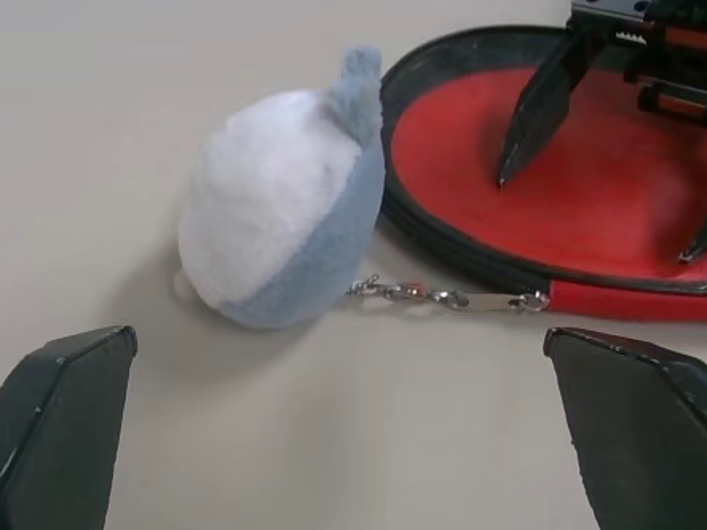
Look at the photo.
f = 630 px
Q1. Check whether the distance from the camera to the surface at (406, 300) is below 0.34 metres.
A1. Yes

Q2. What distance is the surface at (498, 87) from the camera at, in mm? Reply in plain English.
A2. The range from the camera to the surface at (498, 87) is 318 millimetres.

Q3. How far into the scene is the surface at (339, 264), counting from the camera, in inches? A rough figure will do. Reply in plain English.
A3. From the viewpoint of this photo, the surface at (339, 264) is 8 inches away.

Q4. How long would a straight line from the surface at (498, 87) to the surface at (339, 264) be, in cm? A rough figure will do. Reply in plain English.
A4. The distance separating the surface at (498, 87) and the surface at (339, 264) is roughly 16 centimetres.

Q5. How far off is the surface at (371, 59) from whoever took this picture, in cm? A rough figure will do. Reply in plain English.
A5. The camera is separated from the surface at (371, 59) by 20 centimetres.

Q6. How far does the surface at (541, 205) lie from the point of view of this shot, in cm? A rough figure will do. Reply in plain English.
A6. The range from the camera to the surface at (541, 205) is 26 centimetres.

